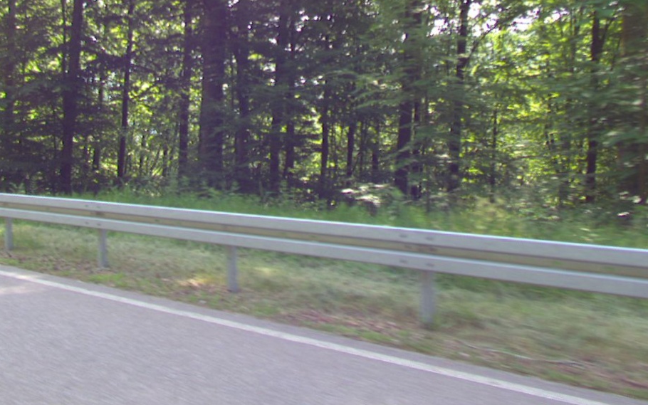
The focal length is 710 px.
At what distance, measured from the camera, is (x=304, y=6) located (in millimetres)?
22071

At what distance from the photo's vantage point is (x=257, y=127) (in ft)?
62.8

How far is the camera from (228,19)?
66.7 feet

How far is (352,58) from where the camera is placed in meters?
20.2

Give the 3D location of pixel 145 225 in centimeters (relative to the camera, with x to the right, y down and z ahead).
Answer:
(-191, 24, 749)

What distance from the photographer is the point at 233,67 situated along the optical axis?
64.7ft

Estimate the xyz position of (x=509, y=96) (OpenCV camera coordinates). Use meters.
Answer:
(2.91, -1.67, 11.90)

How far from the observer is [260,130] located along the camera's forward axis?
61.2ft

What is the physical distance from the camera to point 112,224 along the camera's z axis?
774 centimetres

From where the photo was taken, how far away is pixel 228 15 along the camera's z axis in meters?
20.4

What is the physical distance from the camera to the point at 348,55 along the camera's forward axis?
20.3 metres

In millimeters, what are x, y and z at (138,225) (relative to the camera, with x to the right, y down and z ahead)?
(-1991, 245, 7491)
